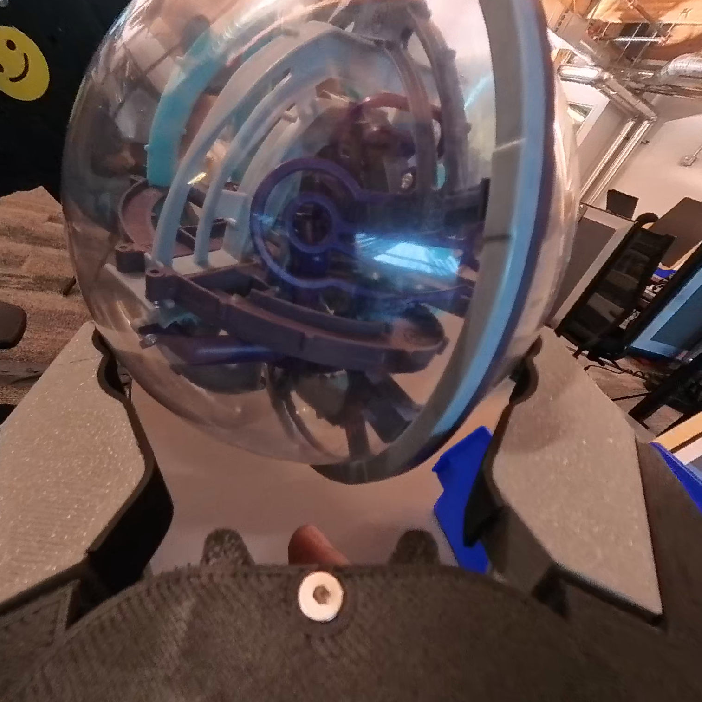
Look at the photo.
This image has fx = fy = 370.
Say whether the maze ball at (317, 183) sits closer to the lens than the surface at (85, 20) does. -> yep
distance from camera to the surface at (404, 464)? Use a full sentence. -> Relative to the camera, the surface at (404, 464) sits at a depth of 8.9 centimeters.
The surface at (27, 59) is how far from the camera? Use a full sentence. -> Looking through the camera, the surface at (27, 59) is about 14.2 centimeters away.
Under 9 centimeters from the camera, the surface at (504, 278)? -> yep
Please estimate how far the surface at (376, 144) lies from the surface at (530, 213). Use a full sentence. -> In the real scene, the surface at (376, 144) and the surface at (530, 213) are separated by 3.4 centimeters, point to point.
